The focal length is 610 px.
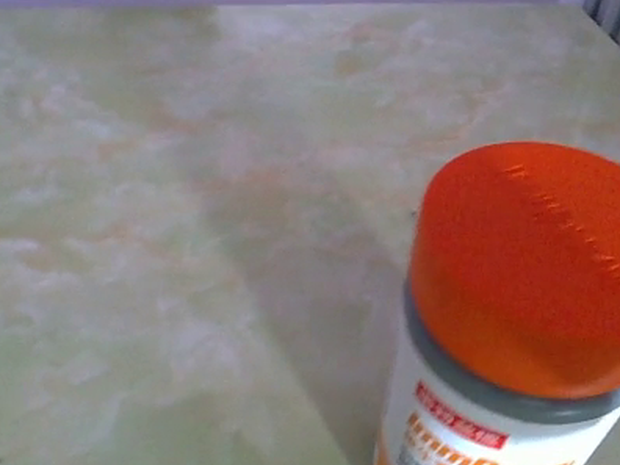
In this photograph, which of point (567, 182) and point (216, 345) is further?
point (216, 345)

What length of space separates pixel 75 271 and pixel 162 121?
10.5 cm

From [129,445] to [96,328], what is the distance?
0.165 ft

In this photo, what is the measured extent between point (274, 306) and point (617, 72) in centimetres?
28.4

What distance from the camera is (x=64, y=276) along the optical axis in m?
0.24

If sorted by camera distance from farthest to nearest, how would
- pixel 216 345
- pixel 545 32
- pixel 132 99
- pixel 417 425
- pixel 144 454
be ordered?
pixel 545 32 → pixel 132 99 → pixel 216 345 → pixel 144 454 → pixel 417 425

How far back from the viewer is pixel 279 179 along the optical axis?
289 mm

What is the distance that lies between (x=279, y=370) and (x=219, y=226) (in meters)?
0.08

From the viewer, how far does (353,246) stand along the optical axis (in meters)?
0.26

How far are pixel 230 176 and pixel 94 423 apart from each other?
5.14 inches

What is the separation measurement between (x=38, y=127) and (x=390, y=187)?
17.3 cm

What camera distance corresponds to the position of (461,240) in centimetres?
10.4

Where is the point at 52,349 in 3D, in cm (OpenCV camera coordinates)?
(-8.8, 4.1, 21.8)

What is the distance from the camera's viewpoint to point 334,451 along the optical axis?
190 millimetres

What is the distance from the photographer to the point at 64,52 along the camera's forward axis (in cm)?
36.7

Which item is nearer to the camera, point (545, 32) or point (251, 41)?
point (251, 41)

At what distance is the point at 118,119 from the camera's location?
0.32 metres

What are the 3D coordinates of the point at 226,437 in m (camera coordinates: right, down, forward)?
(-0.026, 0.065, 0.194)

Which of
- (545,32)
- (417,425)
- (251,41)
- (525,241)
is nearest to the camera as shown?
(525,241)

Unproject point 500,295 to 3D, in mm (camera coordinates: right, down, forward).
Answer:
(31, 10, 96)

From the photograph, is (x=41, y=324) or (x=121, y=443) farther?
(x=41, y=324)

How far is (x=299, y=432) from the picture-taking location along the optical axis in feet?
0.64

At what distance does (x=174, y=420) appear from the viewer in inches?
7.80
